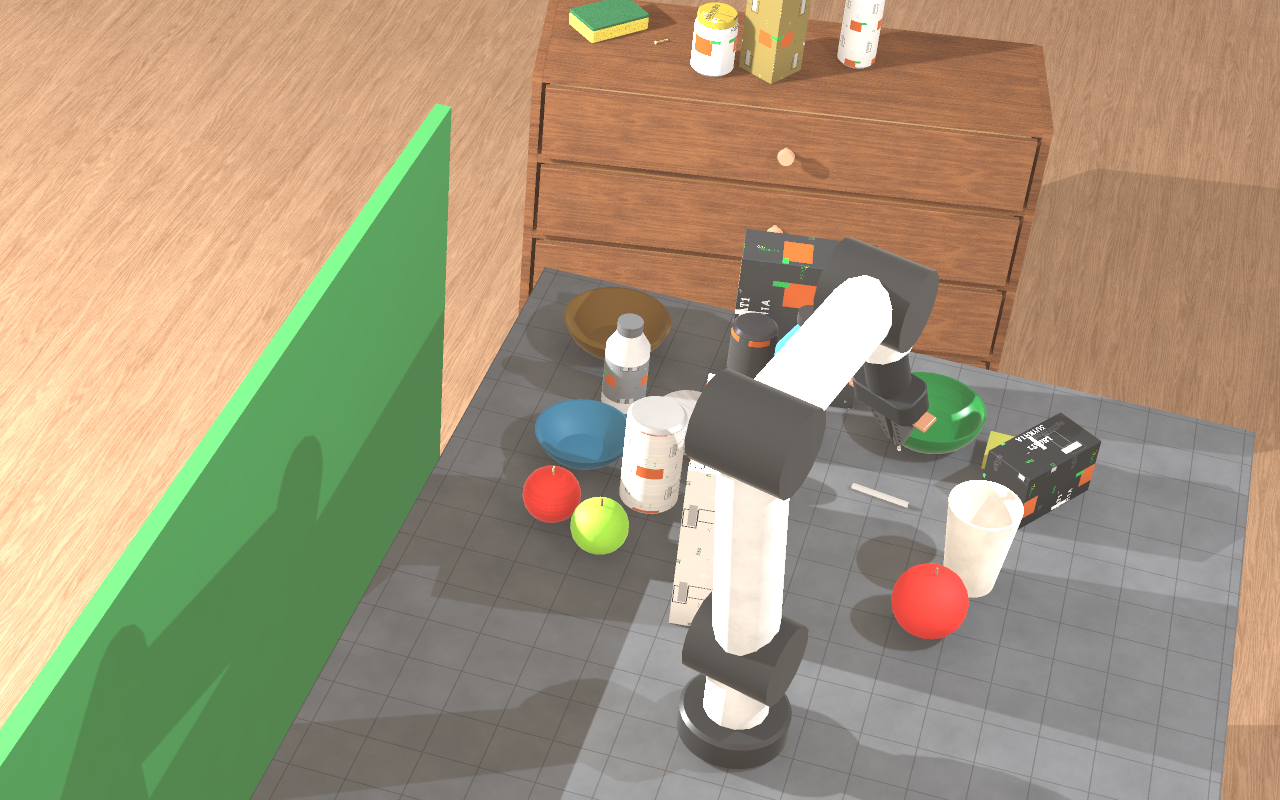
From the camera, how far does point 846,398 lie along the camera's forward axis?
8.619ft

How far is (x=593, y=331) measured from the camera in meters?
2.707

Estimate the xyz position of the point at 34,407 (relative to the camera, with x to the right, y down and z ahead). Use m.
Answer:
(-1.076, 0.013, 3.940)

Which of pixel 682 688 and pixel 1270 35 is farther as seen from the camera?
pixel 1270 35

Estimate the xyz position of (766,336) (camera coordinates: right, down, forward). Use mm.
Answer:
(143, -72, 2514)

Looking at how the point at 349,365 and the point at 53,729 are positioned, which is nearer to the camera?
the point at 53,729

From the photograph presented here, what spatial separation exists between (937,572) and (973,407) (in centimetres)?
35.7

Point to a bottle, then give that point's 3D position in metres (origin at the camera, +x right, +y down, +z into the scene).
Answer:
[626,364], at (-0.016, -0.041, 2.549)

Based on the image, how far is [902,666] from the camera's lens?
2.311m

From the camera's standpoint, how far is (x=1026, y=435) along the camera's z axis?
250.6 centimetres

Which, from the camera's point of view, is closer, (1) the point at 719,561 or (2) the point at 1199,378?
(1) the point at 719,561

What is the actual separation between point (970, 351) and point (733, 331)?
4.302ft

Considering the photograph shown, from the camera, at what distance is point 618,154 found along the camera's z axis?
3563mm

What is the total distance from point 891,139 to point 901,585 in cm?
133.9

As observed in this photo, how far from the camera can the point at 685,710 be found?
2.189 metres

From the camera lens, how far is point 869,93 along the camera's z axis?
11.585ft

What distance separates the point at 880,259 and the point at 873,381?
0.162 m

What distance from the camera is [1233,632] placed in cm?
239.2

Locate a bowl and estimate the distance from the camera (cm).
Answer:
(582, 433), 255.5 cm
